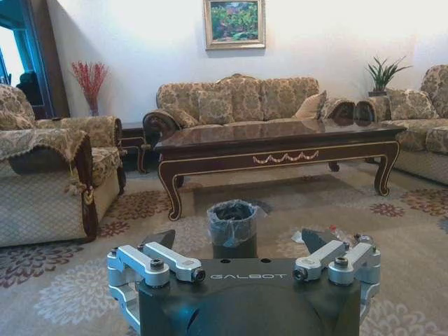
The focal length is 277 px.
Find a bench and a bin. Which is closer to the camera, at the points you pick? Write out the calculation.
Bench: pixel (280, 151), depth ≈ 183.2 cm
Bin: pixel (233, 229), depth ≈ 119.9 cm
Depths: 119.9 < 183.2
Closer: bin
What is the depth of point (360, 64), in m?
3.88
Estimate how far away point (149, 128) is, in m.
2.82
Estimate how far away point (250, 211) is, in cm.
137.8
